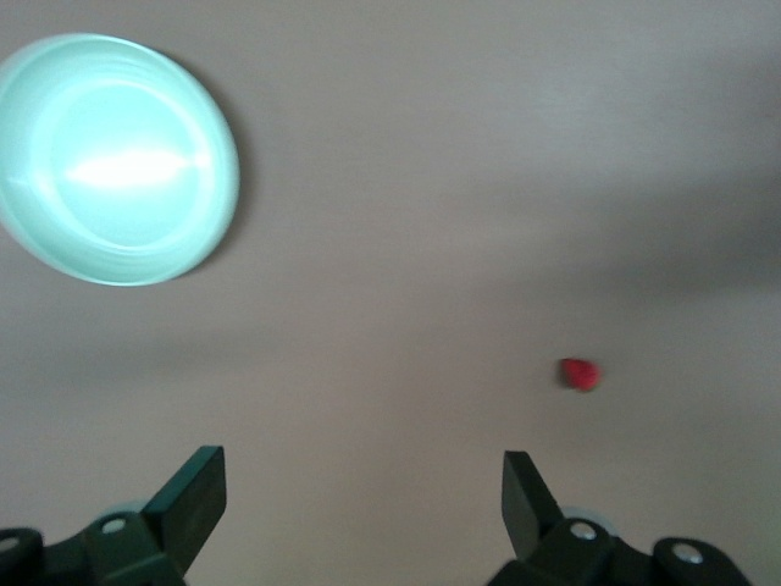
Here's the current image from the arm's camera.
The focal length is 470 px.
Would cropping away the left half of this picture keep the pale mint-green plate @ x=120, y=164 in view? no
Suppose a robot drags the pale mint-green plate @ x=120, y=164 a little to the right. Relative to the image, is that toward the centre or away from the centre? toward the centre
